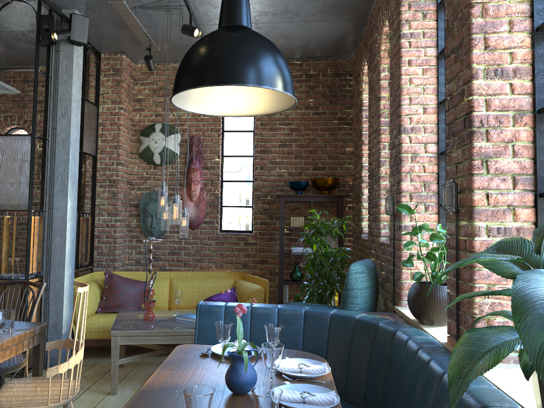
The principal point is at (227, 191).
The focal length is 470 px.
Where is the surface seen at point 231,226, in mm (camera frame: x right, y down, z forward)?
(48, 418, 5739)

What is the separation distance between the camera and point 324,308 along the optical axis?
2.97 metres

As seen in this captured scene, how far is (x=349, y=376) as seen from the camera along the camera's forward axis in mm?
2672

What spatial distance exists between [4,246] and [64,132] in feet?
3.74

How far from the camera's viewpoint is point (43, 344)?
9.32 feet

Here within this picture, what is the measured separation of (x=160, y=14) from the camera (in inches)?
176

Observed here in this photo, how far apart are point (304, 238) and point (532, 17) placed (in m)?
2.71

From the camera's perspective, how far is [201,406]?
1394 millimetres

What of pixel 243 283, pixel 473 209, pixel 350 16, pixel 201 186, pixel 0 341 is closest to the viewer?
pixel 473 209

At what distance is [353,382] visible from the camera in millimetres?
2637

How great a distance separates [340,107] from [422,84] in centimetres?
238

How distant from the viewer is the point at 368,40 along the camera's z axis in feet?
14.6

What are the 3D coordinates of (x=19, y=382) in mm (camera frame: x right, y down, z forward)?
(-1164, 1069, 2623)

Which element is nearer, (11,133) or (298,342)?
(298,342)

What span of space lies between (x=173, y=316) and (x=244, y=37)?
296 centimetres

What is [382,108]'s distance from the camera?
3.90 metres

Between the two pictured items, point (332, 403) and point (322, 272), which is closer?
point (332, 403)

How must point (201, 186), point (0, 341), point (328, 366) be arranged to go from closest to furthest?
point (328, 366) < point (0, 341) < point (201, 186)

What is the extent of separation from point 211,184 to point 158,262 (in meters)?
1.15

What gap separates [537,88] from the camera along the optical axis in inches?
75.4

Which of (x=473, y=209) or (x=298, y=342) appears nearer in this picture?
(x=473, y=209)

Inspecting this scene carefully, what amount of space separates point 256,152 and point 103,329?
2.61 meters

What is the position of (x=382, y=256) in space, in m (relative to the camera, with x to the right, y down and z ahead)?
(1.22, 0.51, 3.69)
